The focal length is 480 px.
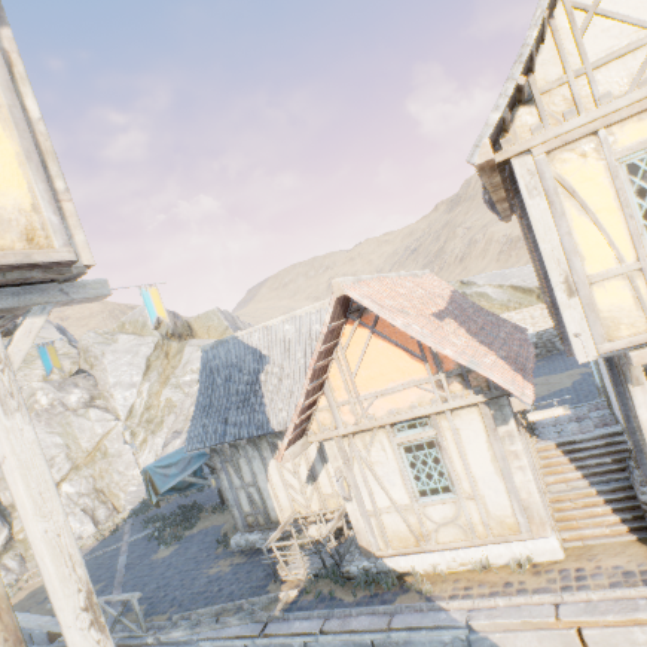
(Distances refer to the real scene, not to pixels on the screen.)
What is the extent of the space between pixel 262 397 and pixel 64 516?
401 inches

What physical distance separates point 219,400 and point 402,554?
761 cm

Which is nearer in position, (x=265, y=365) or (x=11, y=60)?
(x=11, y=60)

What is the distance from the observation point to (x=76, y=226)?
4807 mm

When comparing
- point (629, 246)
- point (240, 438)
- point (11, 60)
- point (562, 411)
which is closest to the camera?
point (11, 60)

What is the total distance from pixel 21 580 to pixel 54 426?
16540 mm

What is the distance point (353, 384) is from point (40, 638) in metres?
11.0

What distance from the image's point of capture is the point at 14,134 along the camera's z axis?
447cm

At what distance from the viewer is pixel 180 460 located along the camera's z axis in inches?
630

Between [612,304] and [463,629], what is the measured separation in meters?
5.77

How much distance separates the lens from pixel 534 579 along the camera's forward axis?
8482 mm

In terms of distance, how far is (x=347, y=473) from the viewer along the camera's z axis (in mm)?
10431

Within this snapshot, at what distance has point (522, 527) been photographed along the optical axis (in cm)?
909

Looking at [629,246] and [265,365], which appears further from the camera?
[265,365]

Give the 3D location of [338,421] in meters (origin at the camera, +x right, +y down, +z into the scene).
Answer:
(0.33, 2.13, 10.15)

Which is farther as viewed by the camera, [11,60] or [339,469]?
[339,469]

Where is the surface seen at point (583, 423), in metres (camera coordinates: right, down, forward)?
(6.32, 2.44, 11.34)

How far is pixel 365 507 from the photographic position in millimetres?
10361

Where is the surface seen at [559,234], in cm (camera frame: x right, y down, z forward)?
(327, -121, 657)

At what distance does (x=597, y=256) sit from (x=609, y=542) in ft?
19.1

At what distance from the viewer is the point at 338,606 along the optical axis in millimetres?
9770

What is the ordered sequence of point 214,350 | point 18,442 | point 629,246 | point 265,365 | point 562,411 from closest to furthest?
1. point 18,442
2. point 629,246
3. point 562,411
4. point 265,365
5. point 214,350

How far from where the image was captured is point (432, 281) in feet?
50.4
